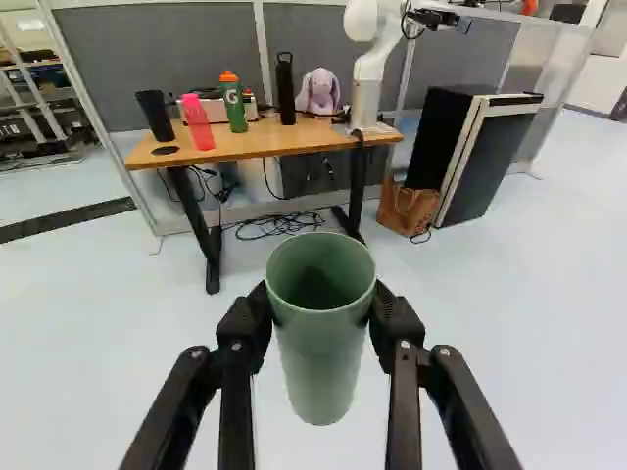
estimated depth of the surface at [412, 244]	1.43 metres
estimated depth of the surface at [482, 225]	1.58 metres
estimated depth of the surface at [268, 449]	0.69 metres
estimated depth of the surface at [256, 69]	1.17 metres
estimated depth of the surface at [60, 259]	1.33 metres
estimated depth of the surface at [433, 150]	1.42 metres
